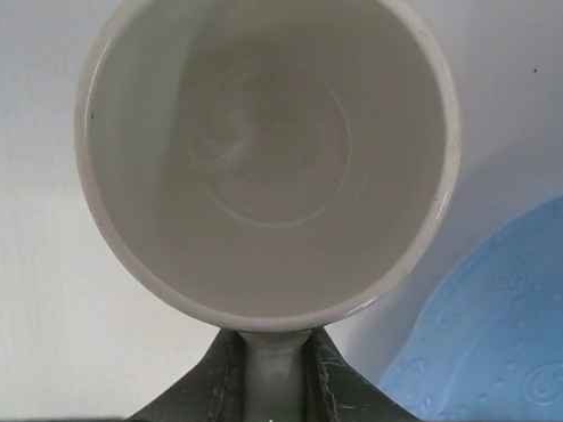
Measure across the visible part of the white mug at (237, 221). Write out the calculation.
Real size: about 6.9 cm
Edges: (96, 221), (439, 221)
Size in the image = 439 - 96 = 343 px
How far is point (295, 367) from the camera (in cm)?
11.8
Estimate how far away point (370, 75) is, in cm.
11.2
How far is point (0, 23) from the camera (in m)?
0.168
